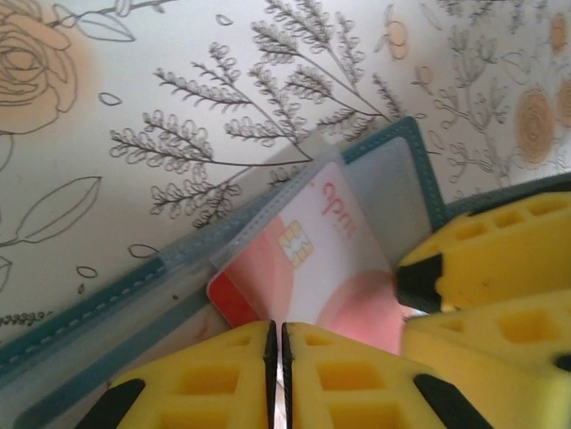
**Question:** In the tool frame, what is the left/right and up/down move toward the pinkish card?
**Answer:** right by 0.4 in, then up by 0.3 in

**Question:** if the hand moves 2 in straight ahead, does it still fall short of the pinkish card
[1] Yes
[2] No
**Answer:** 2

